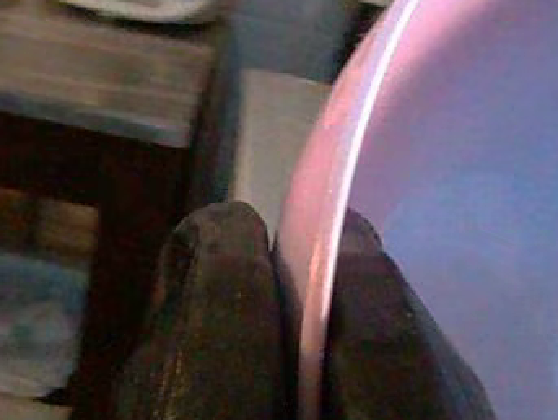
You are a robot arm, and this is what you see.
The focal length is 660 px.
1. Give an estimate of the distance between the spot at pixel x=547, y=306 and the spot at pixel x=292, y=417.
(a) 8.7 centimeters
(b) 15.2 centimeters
a
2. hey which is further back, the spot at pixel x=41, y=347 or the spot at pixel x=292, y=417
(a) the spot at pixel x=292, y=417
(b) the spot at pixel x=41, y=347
b
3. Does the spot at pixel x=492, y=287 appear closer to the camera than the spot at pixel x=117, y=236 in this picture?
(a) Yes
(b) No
a
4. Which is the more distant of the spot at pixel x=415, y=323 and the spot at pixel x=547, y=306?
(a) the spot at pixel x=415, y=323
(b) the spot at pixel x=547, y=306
b
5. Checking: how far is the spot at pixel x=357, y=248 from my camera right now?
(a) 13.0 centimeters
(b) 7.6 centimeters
b
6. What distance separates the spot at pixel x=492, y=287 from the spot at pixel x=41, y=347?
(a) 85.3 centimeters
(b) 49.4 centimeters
a
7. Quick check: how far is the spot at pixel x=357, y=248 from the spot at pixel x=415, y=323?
1.2 centimeters
